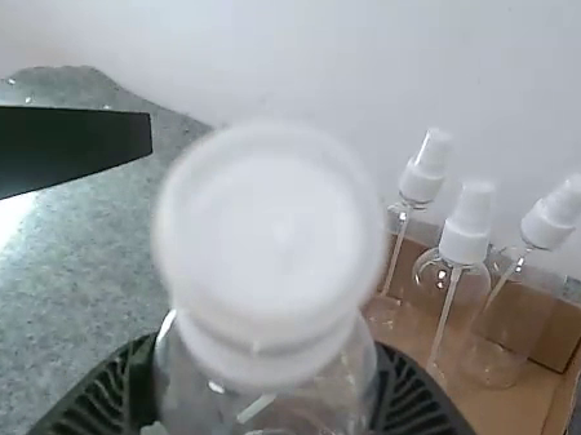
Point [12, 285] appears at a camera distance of 15.6 inches.
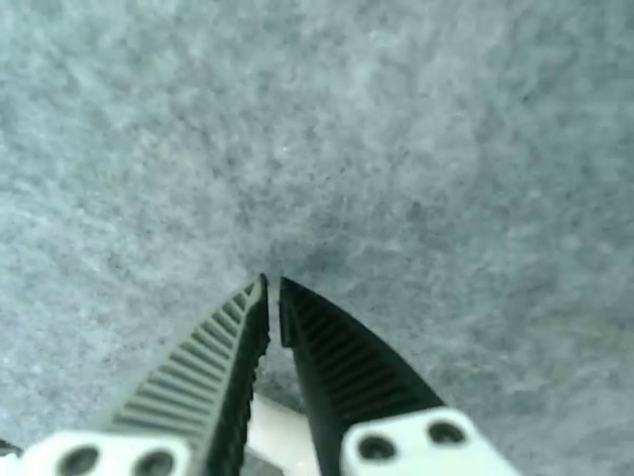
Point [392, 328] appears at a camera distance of 5.1 inches.
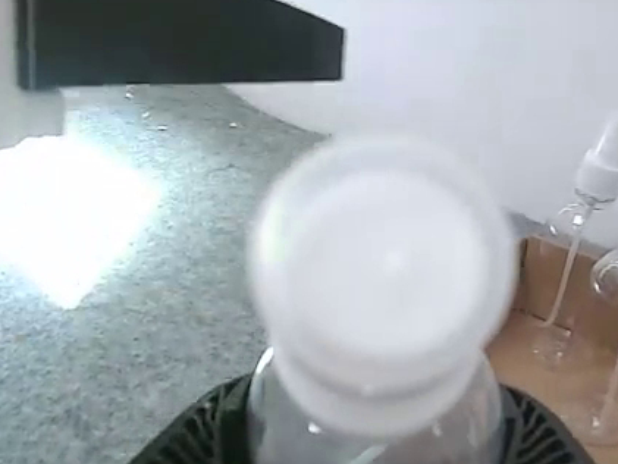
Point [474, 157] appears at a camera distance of 21.2 inches.
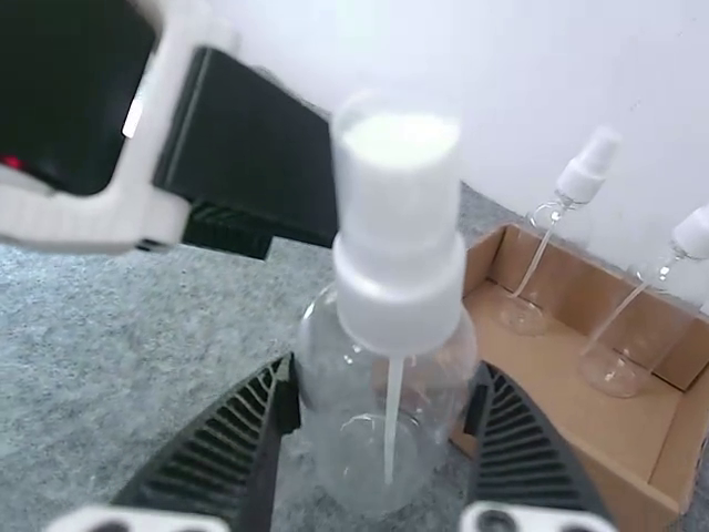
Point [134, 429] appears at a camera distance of 9.9 inches.
